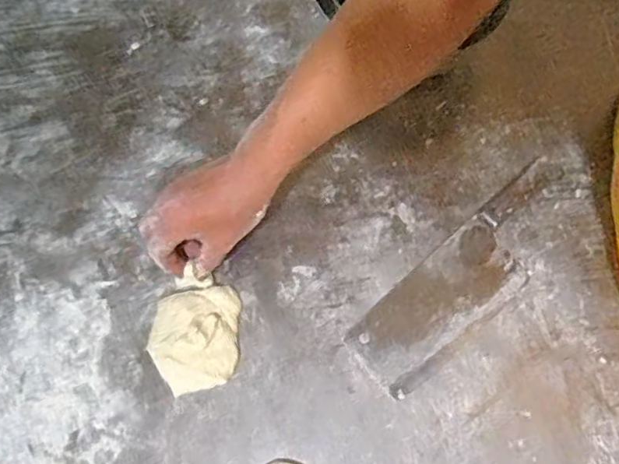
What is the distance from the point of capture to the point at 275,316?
51.2 cm

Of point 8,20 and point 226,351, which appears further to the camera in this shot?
point 8,20

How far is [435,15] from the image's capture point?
0.396m

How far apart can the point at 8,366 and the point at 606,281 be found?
547 millimetres

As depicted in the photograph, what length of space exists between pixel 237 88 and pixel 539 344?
40.1 centimetres

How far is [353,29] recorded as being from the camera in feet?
1.354

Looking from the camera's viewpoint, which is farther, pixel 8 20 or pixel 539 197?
pixel 8 20

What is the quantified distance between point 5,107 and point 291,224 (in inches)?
13.15

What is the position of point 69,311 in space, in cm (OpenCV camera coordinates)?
(-21.7, 7.2, 52.3)

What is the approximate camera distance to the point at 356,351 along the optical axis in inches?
19.60

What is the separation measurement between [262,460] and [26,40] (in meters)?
0.522

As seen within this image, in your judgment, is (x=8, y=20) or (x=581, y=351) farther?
(x=8, y=20)

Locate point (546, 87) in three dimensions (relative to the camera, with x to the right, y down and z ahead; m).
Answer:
(0.257, -0.157, 0.595)

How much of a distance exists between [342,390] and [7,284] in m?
0.325

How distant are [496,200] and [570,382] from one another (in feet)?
0.586

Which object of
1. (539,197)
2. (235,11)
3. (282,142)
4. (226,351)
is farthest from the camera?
(235,11)

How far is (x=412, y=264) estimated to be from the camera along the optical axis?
52.4cm

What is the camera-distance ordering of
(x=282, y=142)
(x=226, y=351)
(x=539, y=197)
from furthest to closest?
(x=539, y=197) → (x=226, y=351) → (x=282, y=142)

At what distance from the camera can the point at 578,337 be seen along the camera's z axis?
0.494 metres

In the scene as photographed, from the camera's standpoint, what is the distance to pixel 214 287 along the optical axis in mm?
519

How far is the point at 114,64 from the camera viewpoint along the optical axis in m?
0.632

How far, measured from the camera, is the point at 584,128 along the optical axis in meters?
0.573

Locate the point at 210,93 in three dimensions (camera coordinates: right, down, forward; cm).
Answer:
(-10.6, -15.0, 61.2)
